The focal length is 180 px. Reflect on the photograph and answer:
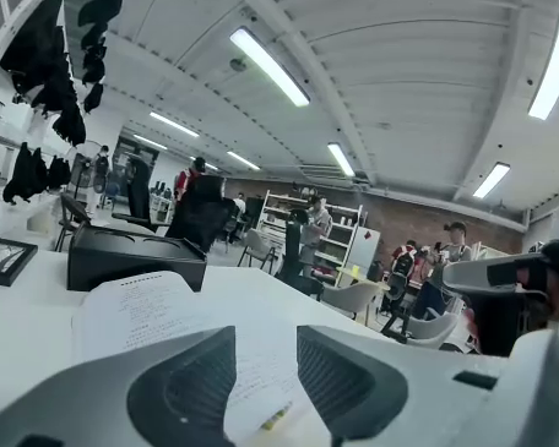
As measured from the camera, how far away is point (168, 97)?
2.915 meters

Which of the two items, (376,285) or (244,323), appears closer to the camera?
(244,323)

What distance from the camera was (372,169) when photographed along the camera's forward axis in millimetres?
3870

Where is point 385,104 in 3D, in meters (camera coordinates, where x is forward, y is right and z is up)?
(2.016, 1.368, 1.534)

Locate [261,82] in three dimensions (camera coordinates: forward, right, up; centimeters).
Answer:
(233.1, -22.4, 204.3)

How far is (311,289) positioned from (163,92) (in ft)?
13.609

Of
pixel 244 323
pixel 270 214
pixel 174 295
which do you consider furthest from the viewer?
pixel 270 214

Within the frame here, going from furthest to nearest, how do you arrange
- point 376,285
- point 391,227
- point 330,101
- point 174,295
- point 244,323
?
point 391,227, point 330,101, point 376,285, point 244,323, point 174,295

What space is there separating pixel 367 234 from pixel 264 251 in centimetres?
248.7

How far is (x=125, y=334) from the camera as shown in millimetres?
133

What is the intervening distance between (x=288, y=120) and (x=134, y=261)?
354.6 centimetres

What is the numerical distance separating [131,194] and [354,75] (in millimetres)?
2539

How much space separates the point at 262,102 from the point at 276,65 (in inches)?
52.88

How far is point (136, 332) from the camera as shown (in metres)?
0.140

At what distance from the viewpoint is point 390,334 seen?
2.438ft

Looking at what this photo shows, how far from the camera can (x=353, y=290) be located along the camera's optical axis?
120.3 cm

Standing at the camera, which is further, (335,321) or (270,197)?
(270,197)

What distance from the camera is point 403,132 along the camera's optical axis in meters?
2.391

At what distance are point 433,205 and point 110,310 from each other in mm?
5073

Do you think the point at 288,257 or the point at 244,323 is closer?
the point at 244,323

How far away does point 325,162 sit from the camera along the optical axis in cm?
449.2

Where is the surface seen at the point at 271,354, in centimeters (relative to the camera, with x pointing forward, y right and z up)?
(22.4, -0.9, -18.5)

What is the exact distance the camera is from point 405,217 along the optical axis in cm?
388.5
